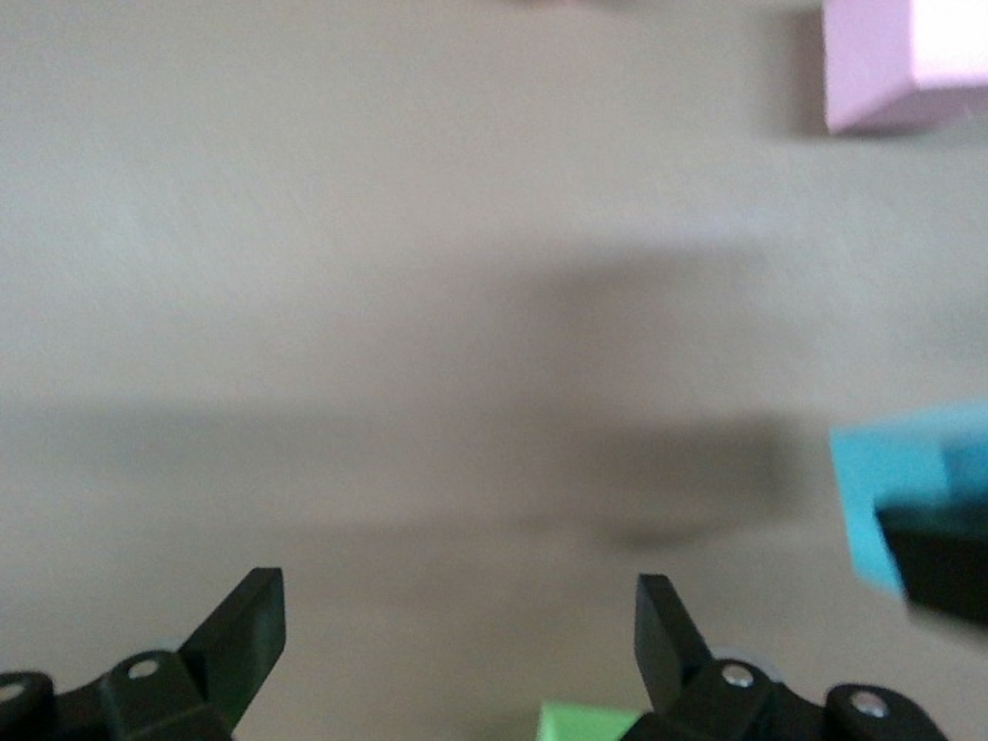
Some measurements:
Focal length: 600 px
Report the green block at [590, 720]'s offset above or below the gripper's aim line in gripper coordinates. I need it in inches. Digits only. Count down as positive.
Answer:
4.9
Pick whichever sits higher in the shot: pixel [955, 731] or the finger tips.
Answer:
the finger tips
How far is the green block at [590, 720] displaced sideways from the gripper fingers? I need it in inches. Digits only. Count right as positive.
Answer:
2.2
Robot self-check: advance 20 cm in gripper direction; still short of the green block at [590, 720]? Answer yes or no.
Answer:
no
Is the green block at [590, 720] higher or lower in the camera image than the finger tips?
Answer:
lower
